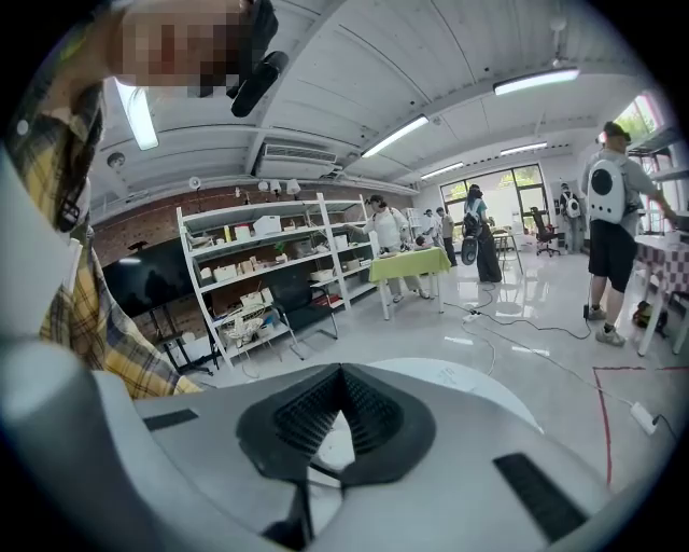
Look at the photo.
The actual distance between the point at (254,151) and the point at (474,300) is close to 3.656 metres.
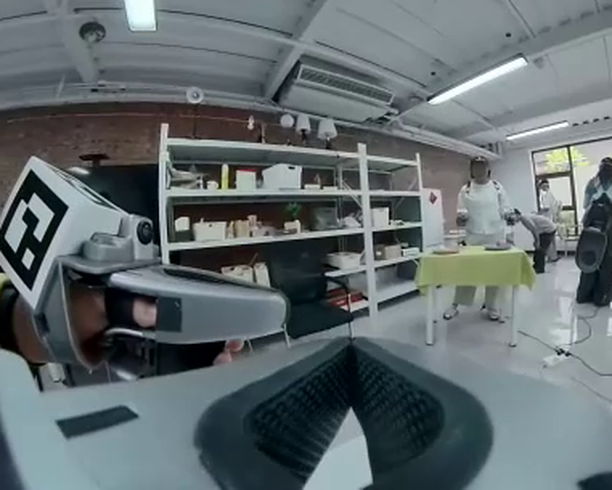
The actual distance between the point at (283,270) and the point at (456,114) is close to 3.888 metres.
